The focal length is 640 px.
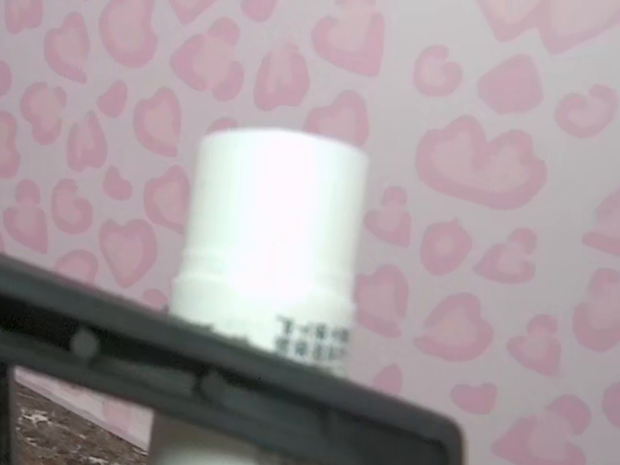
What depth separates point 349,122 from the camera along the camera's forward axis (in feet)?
2.093

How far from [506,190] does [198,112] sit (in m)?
0.291

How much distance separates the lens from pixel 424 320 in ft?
2.098

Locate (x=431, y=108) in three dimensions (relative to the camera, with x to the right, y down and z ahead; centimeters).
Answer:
(9.5, -9.6, 62.4)

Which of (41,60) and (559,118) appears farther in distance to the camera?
(41,60)

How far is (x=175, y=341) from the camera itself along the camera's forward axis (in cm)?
6.5

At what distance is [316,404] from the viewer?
74mm

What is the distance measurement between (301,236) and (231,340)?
0.69 inches

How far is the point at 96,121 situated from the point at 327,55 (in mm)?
249

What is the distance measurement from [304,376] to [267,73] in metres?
0.599

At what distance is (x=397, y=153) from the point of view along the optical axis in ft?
2.072

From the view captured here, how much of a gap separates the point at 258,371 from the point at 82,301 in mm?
21

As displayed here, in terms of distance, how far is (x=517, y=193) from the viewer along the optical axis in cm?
61.6

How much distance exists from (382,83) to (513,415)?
304 millimetres

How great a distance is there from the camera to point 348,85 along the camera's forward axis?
0.635 metres

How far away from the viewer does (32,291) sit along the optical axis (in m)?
0.057

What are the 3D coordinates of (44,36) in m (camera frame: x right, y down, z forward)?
(-0.294, -0.203, 0.693)

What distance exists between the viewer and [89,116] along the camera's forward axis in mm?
690

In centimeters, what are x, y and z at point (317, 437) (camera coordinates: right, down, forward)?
(0.1, 2.2, 7.5)
